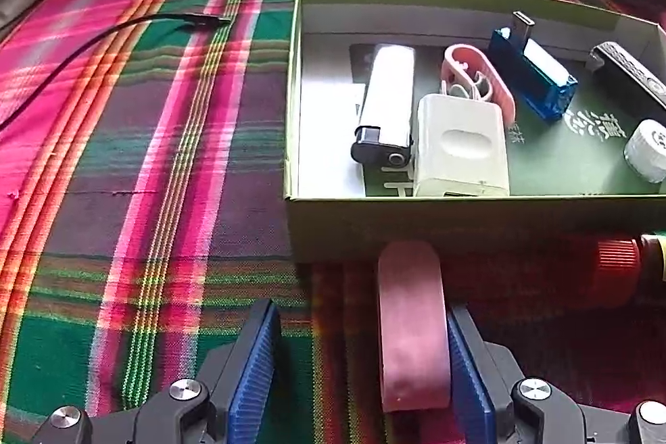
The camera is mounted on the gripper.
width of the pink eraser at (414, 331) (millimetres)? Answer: 18
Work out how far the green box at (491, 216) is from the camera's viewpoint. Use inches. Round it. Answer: 5
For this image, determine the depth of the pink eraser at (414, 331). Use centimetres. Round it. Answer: 11
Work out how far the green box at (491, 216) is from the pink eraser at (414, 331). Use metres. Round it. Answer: 0.04
